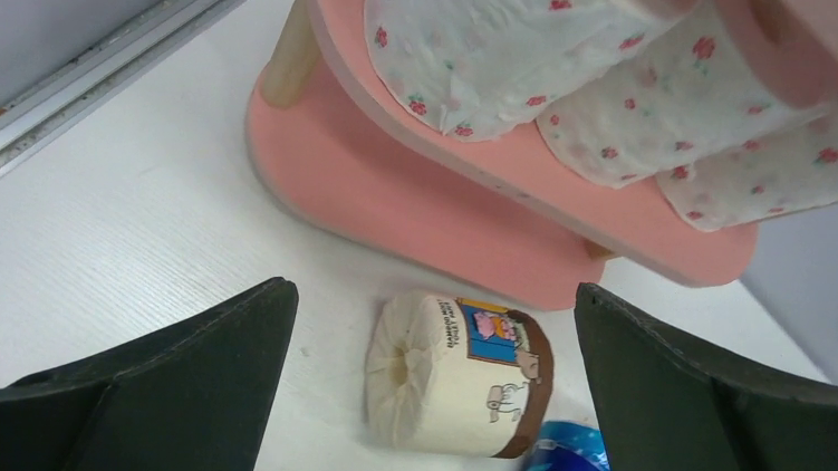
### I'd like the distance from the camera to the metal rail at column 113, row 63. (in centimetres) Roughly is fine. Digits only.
37

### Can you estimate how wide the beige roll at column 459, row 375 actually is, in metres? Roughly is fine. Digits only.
0.15

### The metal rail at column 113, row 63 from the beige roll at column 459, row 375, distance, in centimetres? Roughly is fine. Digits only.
35

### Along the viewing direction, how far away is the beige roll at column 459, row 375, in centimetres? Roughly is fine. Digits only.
33

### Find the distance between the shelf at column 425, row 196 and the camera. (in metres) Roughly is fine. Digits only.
0.44

